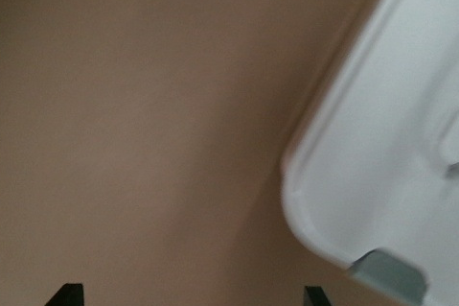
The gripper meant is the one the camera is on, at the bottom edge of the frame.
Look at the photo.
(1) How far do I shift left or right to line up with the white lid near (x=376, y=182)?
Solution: 134mm to the right
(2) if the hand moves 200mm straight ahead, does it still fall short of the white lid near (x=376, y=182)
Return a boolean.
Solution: false
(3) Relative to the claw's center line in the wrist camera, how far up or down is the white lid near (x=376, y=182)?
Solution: 28mm up
